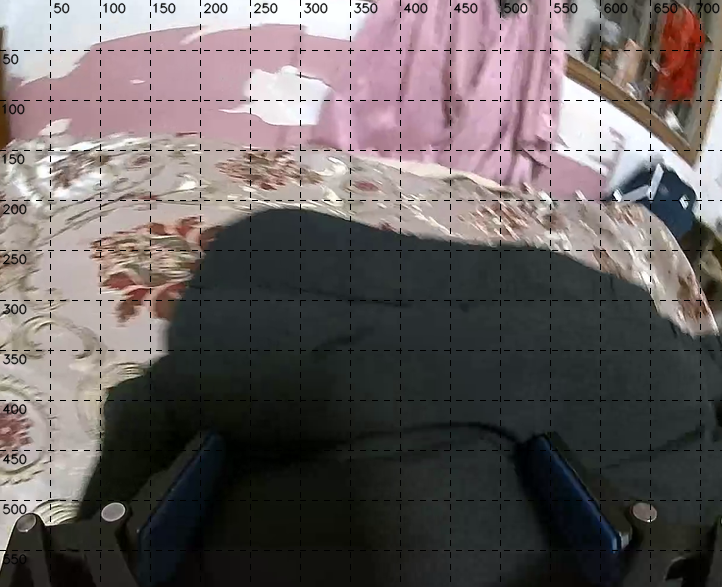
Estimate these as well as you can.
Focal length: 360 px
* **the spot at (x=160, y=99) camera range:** 77.8 cm
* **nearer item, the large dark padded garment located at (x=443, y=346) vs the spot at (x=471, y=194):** the large dark padded garment located at (x=443, y=346)
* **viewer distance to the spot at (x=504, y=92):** 82.6 cm
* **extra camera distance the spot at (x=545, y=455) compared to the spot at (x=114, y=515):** 3.4 cm
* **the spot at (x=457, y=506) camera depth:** 8.5 cm
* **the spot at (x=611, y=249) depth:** 83.9 cm
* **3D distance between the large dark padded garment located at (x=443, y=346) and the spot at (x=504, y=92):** 96.8 cm
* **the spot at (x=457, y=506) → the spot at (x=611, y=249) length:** 102.5 cm
